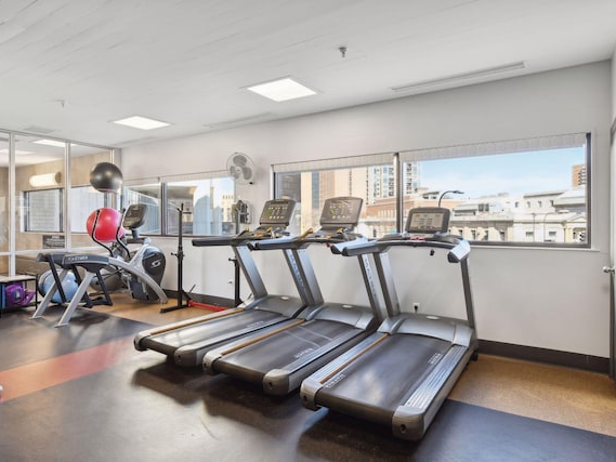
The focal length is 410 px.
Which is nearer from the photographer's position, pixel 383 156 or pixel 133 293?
pixel 383 156

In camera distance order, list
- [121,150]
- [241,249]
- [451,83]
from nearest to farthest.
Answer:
[451,83], [241,249], [121,150]

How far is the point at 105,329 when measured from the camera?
5.14 metres

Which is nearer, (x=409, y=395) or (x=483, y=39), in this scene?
(x=409, y=395)

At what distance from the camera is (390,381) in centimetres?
301

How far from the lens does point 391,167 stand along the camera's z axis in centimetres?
502

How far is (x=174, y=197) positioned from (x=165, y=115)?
6.76ft

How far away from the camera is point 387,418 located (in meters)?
2.54

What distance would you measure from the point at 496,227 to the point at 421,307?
1185mm

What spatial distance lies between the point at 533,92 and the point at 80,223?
765 centimetres

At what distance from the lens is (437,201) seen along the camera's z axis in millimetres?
4739

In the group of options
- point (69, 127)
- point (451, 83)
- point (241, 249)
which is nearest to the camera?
point (451, 83)

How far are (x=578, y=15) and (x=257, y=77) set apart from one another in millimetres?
2739

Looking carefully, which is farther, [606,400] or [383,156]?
[383,156]

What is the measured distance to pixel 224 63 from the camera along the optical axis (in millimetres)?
3807

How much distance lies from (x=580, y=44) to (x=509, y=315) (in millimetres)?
2521

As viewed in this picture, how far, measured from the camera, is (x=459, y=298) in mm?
4466

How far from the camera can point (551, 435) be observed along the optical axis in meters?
2.73

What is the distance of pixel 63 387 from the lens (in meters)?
3.38

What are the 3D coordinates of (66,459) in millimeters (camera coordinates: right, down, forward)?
(-1424, 1346, 2371)

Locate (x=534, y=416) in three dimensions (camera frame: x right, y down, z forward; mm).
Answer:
(1631, 1336, 2999)

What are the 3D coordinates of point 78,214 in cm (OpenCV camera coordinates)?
(-444, -31, 779)

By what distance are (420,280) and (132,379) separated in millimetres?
3133
